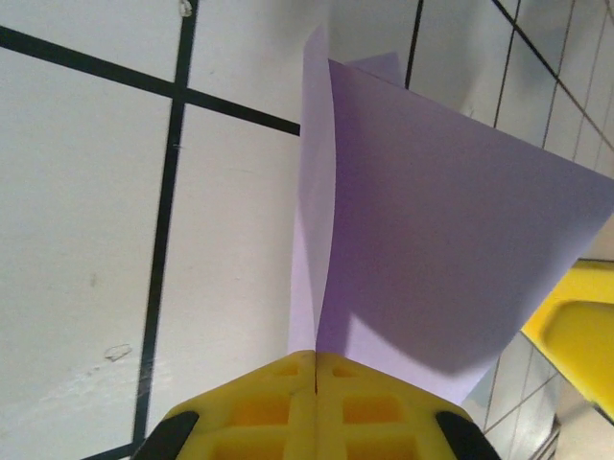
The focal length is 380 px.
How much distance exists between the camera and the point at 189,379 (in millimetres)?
116

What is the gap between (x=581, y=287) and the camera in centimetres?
14.1

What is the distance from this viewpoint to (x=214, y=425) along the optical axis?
0.060 meters

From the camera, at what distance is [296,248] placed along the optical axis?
0.135 metres

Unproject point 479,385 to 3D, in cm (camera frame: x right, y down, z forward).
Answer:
(13.7, 12.1, 29.6)

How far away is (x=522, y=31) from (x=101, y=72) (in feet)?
0.836

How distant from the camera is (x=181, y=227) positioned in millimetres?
106

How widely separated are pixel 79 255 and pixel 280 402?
0.059 meters

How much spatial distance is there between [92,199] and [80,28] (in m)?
0.038

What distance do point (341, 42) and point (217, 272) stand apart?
9.1 centimetres

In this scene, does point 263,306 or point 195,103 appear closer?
point 195,103

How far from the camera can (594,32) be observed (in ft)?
1.120

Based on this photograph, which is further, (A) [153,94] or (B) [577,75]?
(B) [577,75]

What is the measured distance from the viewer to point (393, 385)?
73 millimetres

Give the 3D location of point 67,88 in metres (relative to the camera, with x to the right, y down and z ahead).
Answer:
(-0.052, -0.032, 0.082)

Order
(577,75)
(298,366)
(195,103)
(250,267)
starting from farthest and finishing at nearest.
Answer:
(577,75) → (250,267) → (195,103) → (298,366)

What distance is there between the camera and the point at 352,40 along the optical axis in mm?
138
